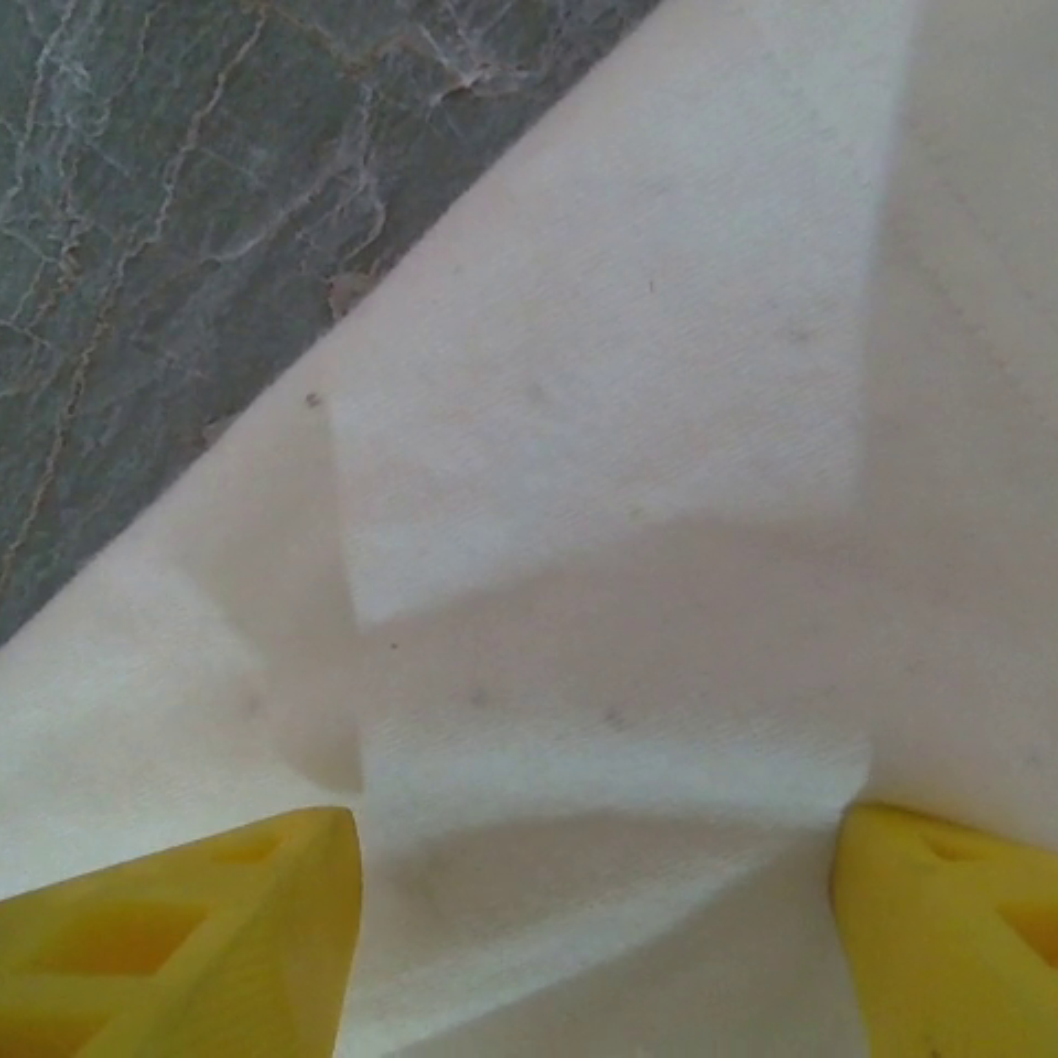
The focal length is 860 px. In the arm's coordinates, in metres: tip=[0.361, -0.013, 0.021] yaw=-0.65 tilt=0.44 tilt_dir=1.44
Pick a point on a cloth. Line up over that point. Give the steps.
Cloth: at (805, 450)
Going straight down, the gripper lands at: (604, 838)
Gap right in the image ~ 0.021 m
Gap up in the image ~ 0.042 m
Image right, in the arm's axes = (cos(yaw), sin(yaw)) = (cos(-0.65), sin(-0.65)) = (0.796, -0.605)
Image up, in the arm's axes = (-sin(yaw), cos(yaw)) = (0.605, 0.796)
Move = gap right * image right + gap up * image up = 0.021 * (0.796, -0.605) + 0.042 * (0.605, 0.796) = (0.042, 0.021) m
Target = tip + move = (0.361, -0.013) + (0.042, 0.021) = (0.403, 0.008) m
Length of the move = sqrt(0.042**2 + 0.021**2) = 0.047 m
Already lined up (within 0.02 m)? 0.047 >= 0.02, so no
